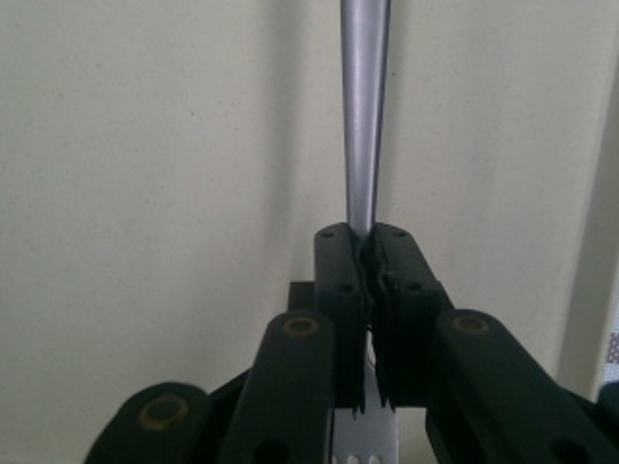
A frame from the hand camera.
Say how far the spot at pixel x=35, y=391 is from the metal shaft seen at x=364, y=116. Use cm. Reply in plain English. About 13.7 cm, straight-line.
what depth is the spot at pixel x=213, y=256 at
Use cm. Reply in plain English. I'd estimate 13.9 cm.
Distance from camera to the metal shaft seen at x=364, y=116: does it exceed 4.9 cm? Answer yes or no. Yes.
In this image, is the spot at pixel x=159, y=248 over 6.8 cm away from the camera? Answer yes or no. Yes.
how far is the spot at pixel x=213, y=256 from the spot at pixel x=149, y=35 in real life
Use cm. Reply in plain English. Around 7.2 cm, point to point.
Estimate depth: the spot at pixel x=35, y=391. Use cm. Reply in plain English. About 13.9 cm.
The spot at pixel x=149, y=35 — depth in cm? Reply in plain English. I'd estimate 13.3 cm.
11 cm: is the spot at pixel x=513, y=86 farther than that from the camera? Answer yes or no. Yes.
